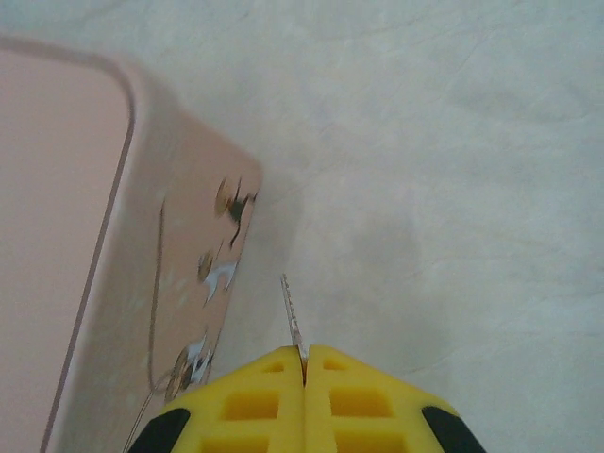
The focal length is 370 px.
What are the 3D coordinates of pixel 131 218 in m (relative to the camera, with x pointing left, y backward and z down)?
(0.037, -0.082, -0.002)

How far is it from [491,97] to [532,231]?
0.178ft

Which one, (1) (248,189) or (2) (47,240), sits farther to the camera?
(1) (248,189)

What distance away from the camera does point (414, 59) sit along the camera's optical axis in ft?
0.50

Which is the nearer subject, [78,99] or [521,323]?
[78,99]

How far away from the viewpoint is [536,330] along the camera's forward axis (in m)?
0.14

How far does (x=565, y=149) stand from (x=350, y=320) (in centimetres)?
10.5

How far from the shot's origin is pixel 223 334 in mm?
164

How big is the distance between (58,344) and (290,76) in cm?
13.3

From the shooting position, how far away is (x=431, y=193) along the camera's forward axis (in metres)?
0.15

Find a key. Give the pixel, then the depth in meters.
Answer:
[293, 322], 0.156 meters

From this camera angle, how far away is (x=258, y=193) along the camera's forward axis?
163mm

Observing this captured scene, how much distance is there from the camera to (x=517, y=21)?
14.3 cm

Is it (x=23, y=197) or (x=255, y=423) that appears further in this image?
(x=23, y=197)

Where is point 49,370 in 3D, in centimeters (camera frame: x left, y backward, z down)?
(5.4, -8.0, 3.1)

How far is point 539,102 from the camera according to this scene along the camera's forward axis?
140mm

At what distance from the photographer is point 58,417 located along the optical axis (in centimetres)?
7.9

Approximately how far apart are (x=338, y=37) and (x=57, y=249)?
136 mm
